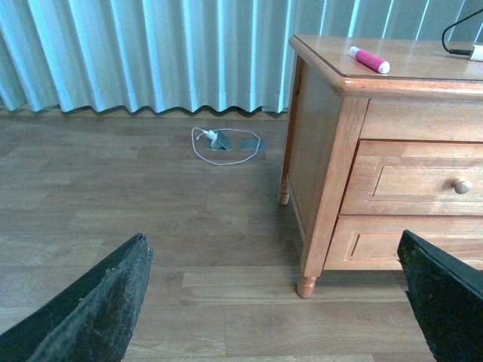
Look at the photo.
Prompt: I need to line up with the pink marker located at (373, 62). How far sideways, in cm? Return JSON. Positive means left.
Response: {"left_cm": -17.9}

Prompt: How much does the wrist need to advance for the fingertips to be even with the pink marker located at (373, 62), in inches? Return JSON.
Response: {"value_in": 14.9}

